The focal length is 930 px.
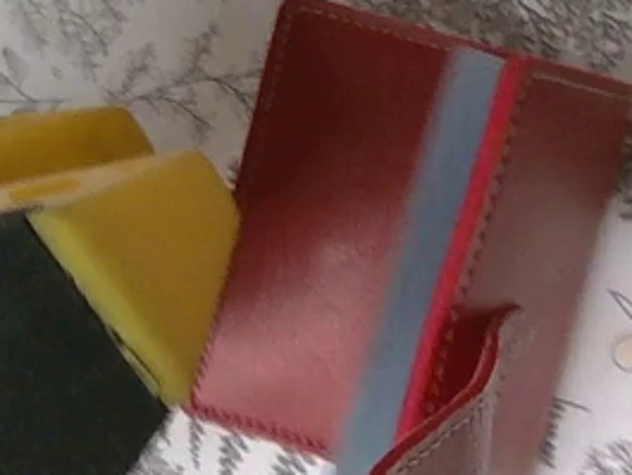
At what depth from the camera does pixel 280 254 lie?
166 mm

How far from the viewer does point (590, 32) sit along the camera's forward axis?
0.204m

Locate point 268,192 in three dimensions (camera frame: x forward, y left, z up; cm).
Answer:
(16.7, 0.8, 0.8)

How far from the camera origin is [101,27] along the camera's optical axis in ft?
0.984

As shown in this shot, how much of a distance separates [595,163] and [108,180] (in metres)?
0.098

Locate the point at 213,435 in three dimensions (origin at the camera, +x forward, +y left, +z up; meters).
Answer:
(0.270, 0.029, -0.057)

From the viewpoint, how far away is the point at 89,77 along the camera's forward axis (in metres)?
0.304

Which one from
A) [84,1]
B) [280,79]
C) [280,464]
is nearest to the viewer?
[280,79]

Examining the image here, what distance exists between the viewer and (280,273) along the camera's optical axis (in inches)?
6.55

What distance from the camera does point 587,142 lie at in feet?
0.580

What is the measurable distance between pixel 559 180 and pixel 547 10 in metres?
0.060

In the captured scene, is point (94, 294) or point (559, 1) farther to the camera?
point (559, 1)

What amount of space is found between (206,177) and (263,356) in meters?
0.036

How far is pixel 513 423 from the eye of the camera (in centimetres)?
18.4

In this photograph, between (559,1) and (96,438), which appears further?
(559,1)

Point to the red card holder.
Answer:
[397, 218]

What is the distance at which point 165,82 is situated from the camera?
283 mm

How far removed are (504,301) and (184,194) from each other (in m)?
0.057
